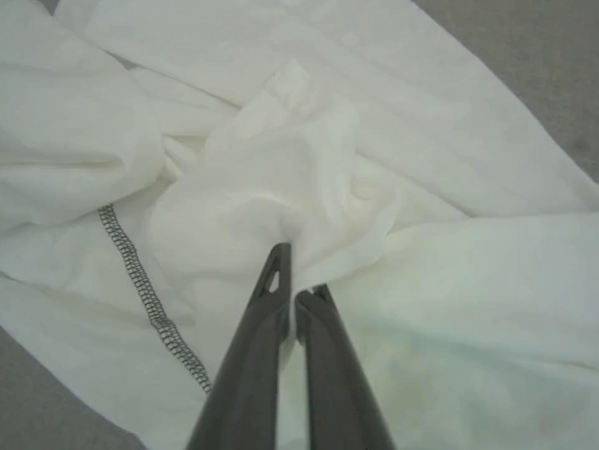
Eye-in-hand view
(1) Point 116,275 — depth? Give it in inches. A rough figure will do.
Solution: 6 in
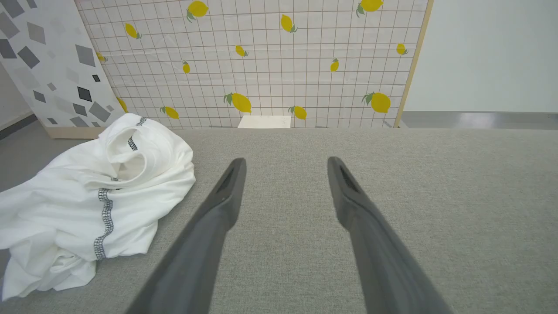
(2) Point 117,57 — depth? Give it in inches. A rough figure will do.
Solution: 33 in
